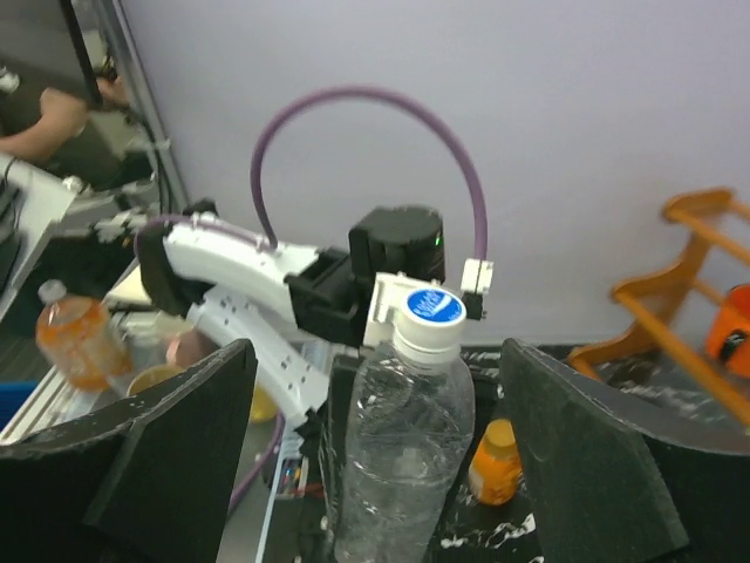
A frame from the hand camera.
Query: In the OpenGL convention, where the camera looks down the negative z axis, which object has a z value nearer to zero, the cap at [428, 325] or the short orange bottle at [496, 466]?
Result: The cap.
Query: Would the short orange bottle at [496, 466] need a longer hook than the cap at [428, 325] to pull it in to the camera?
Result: Yes.
